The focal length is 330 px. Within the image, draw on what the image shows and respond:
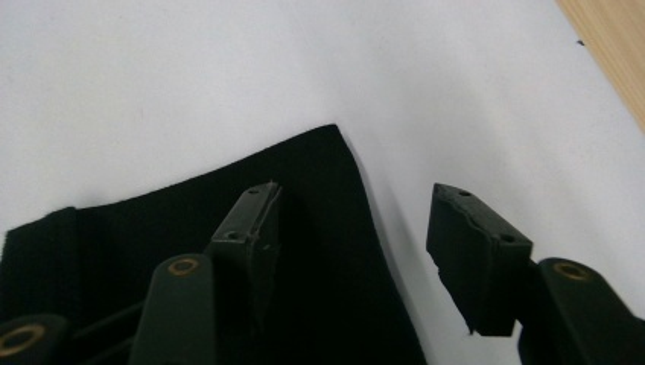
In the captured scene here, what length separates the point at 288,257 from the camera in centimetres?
9.2

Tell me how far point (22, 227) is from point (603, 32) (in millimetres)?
274

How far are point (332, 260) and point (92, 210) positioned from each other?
0.269ft

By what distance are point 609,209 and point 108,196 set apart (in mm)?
186

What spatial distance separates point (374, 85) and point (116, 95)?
0.097 meters

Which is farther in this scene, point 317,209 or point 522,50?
point 522,50

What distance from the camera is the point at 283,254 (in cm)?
9.2

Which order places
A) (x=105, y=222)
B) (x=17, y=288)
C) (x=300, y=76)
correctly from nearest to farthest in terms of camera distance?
(x=17, y=288), (x=105, y=222), (x=300, y=76)

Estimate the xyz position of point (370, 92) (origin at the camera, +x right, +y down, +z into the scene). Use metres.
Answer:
(0.019, -0.036, 0.131)

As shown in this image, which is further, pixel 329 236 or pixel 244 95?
pixel 244 95

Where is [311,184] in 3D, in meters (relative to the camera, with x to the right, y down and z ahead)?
(-0.004, 0.001, 0.110)

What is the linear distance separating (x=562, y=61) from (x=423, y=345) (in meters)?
0.133

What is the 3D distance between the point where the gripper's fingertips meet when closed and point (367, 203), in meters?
0.009

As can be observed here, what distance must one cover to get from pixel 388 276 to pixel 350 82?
74mm

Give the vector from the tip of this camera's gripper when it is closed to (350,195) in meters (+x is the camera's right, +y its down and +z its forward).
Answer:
(0.001, -0.002, 0.006)

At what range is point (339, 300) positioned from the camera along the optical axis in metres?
0.095

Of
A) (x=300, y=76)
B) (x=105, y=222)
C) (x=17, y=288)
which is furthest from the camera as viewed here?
(x=300, y=76)

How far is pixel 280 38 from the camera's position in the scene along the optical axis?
13.2 centimetres

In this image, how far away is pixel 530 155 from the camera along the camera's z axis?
5.16 inches

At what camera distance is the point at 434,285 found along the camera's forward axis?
115 millimetres

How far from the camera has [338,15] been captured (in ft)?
0.452

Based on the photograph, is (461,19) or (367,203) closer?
(367,203)

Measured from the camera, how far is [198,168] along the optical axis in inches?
4.58

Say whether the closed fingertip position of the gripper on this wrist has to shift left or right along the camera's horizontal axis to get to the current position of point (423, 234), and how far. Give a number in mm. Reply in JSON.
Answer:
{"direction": "right", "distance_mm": 28}

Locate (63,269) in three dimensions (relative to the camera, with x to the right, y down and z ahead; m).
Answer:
(-0.068, 0.023, 0.086)

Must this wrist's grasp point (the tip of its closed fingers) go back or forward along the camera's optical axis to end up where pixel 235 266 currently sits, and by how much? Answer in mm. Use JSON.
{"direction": "back", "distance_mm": 45}

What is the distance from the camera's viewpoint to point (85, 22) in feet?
0.411
